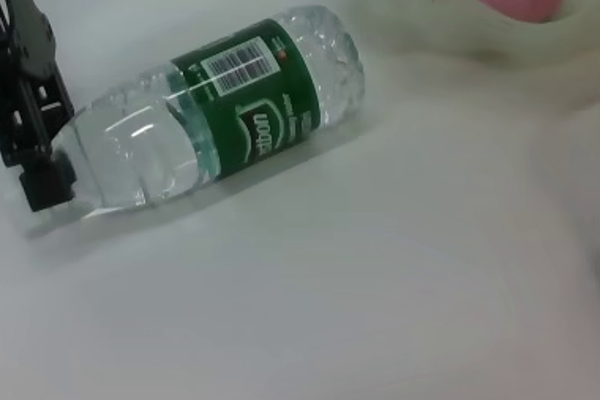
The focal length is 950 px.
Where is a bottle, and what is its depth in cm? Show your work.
Location: (247, 97)
Opposite edges: (75, 171), (355, 51)
Size in pixels = √((355 - 75)² + (171 - 51)²) = 305 px
Real size ≈ 14.6 cm
Distance = focal length · real size / size in pixels = 950 · 14.6 / 305 = 45.5 cm
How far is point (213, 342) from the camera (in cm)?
38.6
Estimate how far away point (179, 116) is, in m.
0.430
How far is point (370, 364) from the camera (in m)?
0.360
